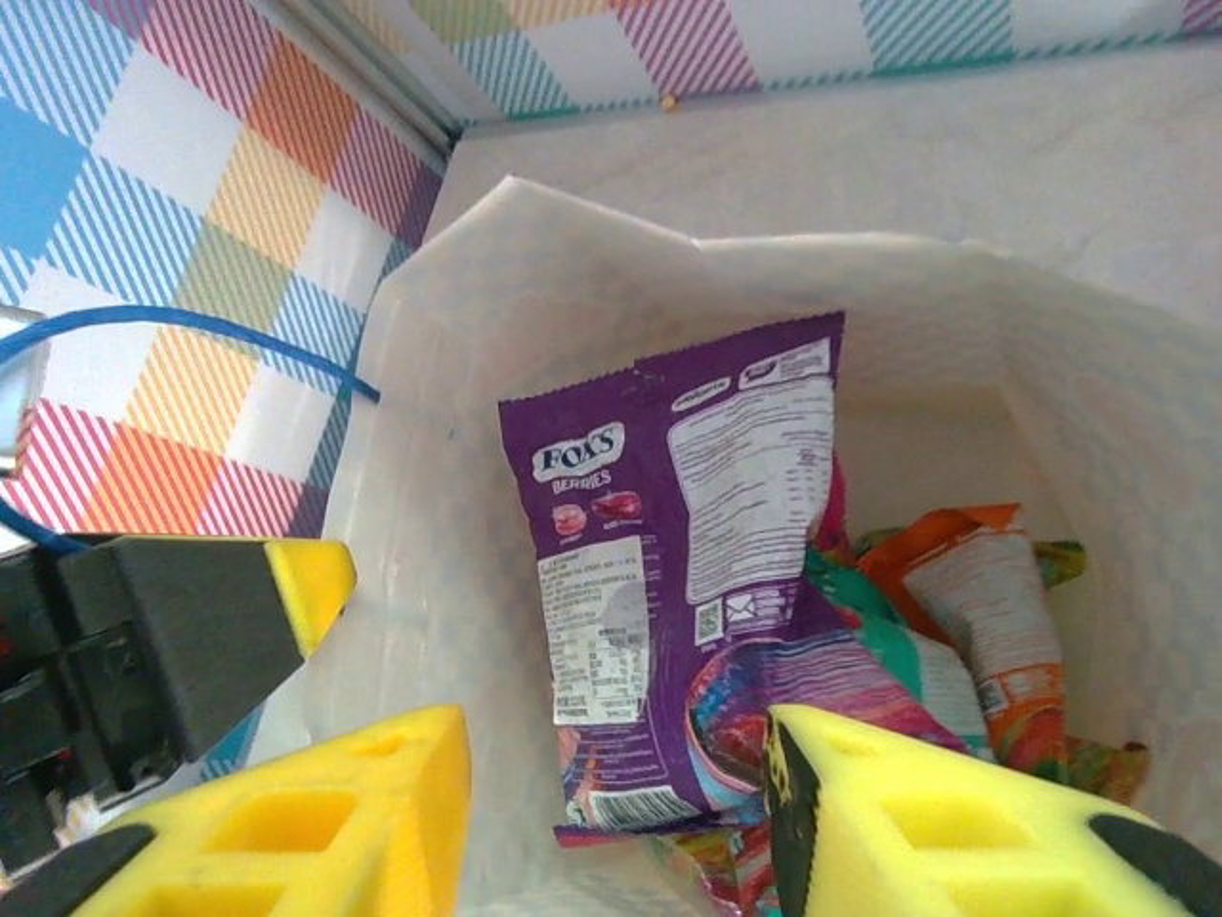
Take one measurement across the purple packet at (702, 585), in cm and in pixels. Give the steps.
Real size ≈ 15.2 cm
Endpoints: (642, 359), (757, 789)
Size in pixels = √((757 - 642)² + (789 - 359)²) = 445 px
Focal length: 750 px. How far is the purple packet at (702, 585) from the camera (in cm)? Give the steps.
Depth = focal length × real size / size in pixels = 750 × 15.2 / 445 = 25.6 cm
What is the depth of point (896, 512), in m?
0.420
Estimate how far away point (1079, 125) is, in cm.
44.0
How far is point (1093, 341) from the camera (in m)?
0.206
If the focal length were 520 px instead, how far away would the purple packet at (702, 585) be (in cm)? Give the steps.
Depth = focal length × real size / size in pixels = 520 × 15.2 / 445 = 17.8 cm
